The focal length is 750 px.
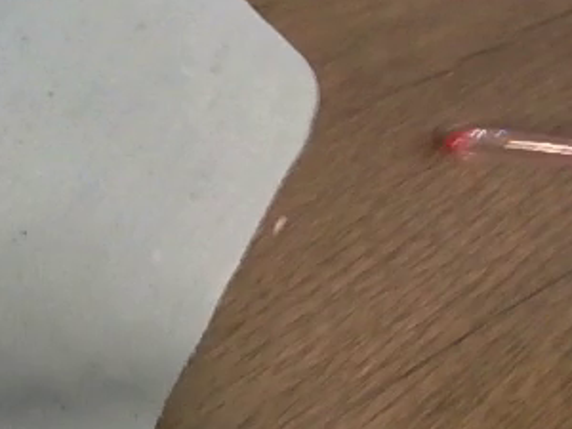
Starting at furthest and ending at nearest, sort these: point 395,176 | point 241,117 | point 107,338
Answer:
1. point 395,176
2. point 241,117
3. point 107,338

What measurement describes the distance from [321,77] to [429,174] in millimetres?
32

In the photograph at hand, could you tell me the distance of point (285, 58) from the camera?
13.9cm

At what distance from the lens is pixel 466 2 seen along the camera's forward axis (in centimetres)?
17.5

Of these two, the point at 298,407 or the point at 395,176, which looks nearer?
the point at 298,407

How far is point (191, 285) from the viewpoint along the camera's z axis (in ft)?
0.390

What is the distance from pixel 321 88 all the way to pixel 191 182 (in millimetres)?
36

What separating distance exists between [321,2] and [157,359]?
77 millimetres

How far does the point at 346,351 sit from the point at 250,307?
0.022m

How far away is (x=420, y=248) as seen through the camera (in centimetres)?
15.3

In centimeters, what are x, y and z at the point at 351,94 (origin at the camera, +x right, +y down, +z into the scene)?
(1.2, -2.3, 14.8)

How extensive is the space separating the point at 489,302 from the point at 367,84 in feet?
0.172

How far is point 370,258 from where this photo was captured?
0.144 metres

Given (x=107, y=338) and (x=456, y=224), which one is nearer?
(x=107, y=338)

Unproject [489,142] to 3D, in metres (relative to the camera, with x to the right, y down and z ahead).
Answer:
(0.044, -0.016, 0.172)

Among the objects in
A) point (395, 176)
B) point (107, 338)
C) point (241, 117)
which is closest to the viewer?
point (107, 338)

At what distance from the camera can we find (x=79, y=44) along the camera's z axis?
0.372 ft

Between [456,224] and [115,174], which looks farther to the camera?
[456,224]

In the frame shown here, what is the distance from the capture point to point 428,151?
0.159 m

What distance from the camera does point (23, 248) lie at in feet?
0.336

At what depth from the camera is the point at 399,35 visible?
0.524 ft

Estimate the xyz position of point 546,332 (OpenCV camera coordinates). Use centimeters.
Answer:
(5.6, 2.6, 17.3)

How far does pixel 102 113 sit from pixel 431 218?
7.3 cm
